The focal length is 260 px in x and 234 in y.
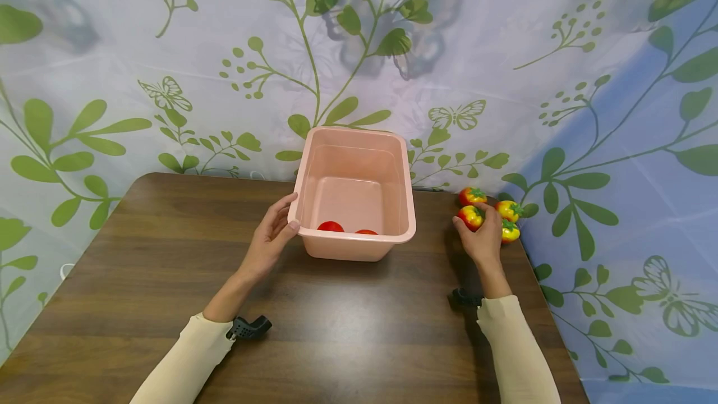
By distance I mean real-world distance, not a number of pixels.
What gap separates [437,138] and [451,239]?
28.0 cm

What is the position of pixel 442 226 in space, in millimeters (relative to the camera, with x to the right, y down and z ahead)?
(234, 70, 695)

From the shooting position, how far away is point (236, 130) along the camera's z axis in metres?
0.577

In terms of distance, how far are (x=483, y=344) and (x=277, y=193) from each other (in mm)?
624

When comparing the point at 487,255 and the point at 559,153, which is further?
the point at 559,153

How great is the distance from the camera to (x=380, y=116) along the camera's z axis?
611 millimetres

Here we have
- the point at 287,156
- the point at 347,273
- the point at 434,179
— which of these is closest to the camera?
the point at 347,273

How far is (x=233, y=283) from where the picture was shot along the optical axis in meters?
0.411

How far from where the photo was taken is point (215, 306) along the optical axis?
15.62 inches

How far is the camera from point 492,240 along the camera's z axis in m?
0.540

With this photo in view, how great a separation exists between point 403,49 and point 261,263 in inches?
18.71

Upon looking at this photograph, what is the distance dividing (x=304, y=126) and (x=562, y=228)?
24.70 inches

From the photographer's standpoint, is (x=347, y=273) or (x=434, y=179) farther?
(x=434, y=179)

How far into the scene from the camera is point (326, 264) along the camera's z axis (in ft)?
1.971

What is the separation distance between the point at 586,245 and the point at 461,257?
0.778 ft

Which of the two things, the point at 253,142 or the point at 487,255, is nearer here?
the point at 487,255

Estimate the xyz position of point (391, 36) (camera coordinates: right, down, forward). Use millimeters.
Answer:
(63, -314, 448)

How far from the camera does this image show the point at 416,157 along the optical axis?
2.220 feet

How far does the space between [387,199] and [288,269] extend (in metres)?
0.321

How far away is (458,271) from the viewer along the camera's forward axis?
0.619 metres

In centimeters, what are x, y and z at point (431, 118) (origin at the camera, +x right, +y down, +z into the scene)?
(16.9, -20.6, 57.7)

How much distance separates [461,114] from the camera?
0.568m

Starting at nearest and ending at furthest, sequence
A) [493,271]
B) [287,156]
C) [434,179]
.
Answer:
[493,271] → [287,156] → [434,179]
